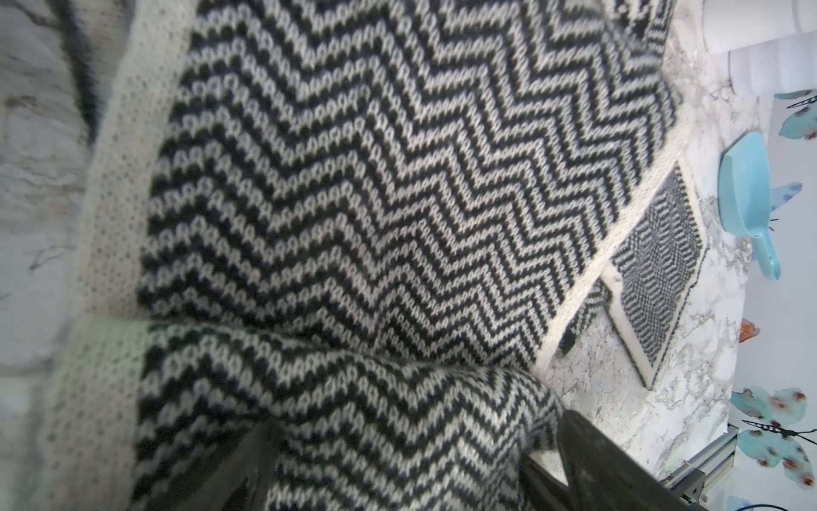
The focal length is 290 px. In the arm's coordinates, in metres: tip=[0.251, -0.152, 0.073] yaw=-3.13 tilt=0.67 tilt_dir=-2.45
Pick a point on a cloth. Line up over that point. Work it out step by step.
Cloth: at (375, 179)
Spot straight below the gripper: (412, 422)
Gap right in the image ≈ 0.000 m
Gap up in the image ≈ 0.078 m
Image right, in the arm's axes = (cos(yaw), sin(yaw)) = (cos(-3.13), sin(-3.13)) = (-1.000, -0.012)
Image up, in the arm's axes = (-sin(yaw), cos(yaw)) = (0.012, -1.000)
Move = gap right × image right + gap up × image up = 0.000 × (-1.000, -0.012) + 0.078 × (0.012, -1.000) = (0.001, -0.078) m
Target = tip + move = (0.251, -0.152) + (0.001, -0.078) = (0.252, -0.230) m
Distance to move = √(0.001² + (-0.078)²) = 0.078 m
Lined up before moving (within 0.02 m)? 0.078 ≥ 0.02, so no
